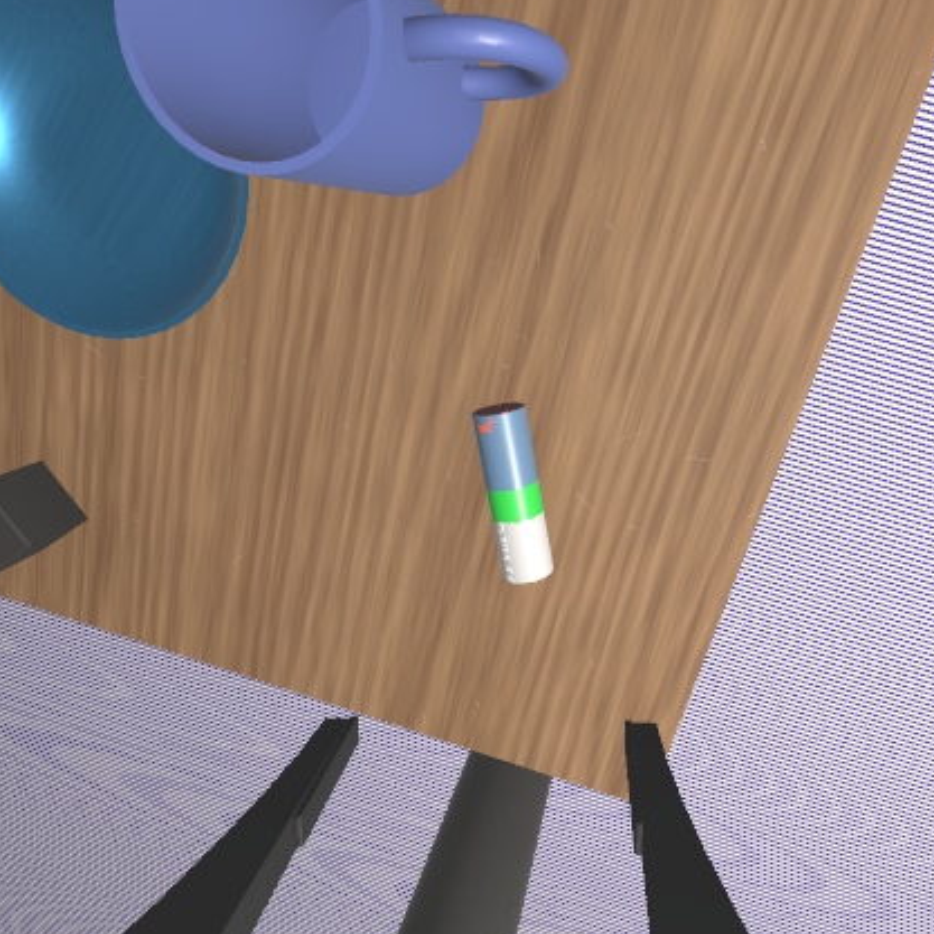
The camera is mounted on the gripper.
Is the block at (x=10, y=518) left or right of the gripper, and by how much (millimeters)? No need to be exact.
For the block at (x=10, y=518): 218 mm left.

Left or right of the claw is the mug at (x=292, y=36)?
It's left for the mug at (x=292, y=36).

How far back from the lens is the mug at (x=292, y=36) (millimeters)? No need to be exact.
241 mm from the camera.

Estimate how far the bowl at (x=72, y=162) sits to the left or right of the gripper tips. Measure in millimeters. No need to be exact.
About 178 mm left, I think.

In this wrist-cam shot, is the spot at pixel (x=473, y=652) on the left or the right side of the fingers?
I'd say left.

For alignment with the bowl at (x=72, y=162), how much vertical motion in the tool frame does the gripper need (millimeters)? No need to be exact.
Just 154 mm up.

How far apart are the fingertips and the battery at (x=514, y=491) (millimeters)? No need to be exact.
120 mm from the fingertips.

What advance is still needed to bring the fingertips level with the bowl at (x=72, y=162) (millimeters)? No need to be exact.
The bowl at (x=72, y=162): 140 mm.

